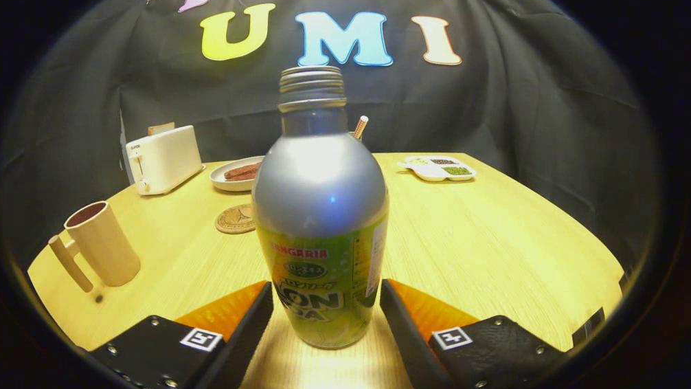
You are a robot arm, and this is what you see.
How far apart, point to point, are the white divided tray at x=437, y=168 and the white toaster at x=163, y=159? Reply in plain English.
About 679 millimetres, straight-line.
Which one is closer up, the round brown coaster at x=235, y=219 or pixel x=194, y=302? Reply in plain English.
Should be pixel x=194, y=302.
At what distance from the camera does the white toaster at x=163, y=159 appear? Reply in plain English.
Around 429 millimetres.
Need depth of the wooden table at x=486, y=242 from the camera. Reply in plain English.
Close to 256 millimetres.
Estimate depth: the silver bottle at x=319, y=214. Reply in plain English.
85 millimetres or so.
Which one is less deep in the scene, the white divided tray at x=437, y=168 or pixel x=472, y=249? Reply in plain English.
pixel x=472, y=249
